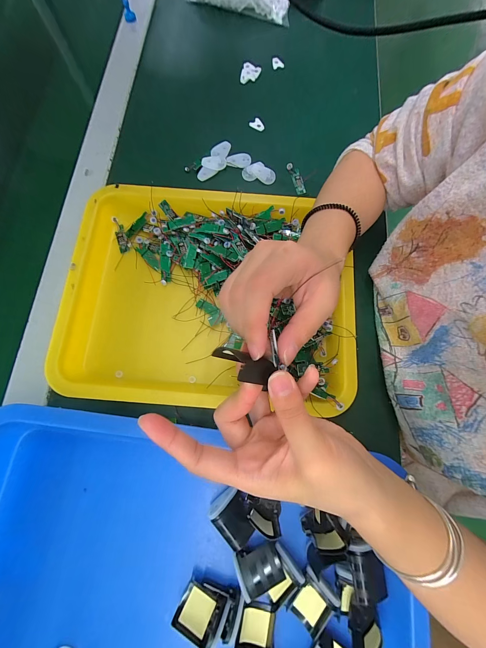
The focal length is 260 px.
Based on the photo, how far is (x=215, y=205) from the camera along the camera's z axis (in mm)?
332

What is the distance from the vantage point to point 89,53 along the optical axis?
0.927m

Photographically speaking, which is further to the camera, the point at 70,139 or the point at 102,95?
the point at 70,139

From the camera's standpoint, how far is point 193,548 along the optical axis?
0.260 meters

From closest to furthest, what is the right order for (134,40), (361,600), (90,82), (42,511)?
1. (361,600)
2. (42,511)
3. (134,40)
4. (90,82)

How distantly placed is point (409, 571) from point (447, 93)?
1.140 ft

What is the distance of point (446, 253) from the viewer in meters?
0.224

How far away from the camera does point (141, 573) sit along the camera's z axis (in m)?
0.253

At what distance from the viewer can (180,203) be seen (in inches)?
13.15

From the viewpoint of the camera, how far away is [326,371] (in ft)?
0.940

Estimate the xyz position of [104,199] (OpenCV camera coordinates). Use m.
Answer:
(-0.177, -0.159, 0.329)

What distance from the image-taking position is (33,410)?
0.253 metres

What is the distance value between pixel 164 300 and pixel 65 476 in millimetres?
217

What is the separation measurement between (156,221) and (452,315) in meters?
0.331

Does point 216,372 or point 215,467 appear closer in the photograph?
point 215,467

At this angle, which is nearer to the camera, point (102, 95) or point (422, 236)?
point (422, 236)

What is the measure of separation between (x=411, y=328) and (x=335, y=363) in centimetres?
8.2

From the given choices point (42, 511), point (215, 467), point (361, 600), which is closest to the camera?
point (215, 467)

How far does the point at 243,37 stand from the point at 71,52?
898 mm

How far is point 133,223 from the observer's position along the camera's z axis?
1.129 ft

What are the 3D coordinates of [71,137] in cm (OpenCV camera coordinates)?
(-48.7, -53.1, 73.3)

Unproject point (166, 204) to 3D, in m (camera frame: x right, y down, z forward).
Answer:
(-0.098, -0.154, 0.332)

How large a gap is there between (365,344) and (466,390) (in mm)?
118
